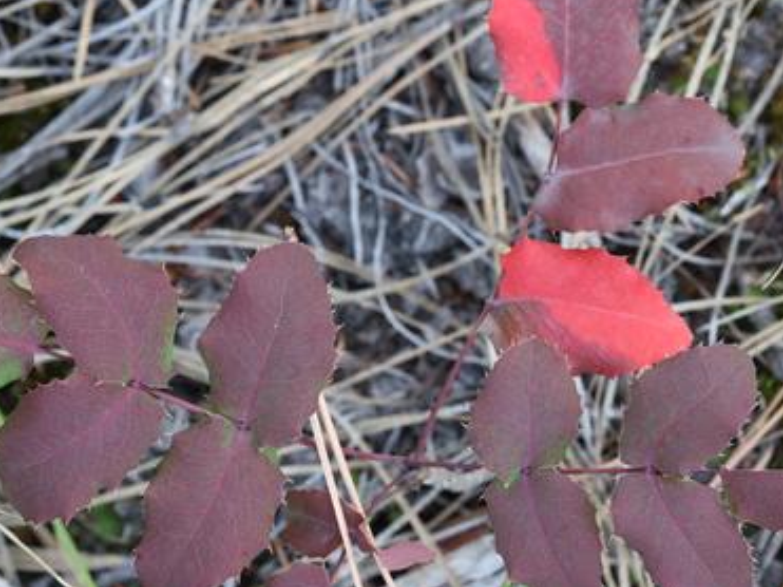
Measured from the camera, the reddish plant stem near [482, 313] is 37.1 centimeters away.
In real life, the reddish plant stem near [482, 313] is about 7.0 centimeters long.
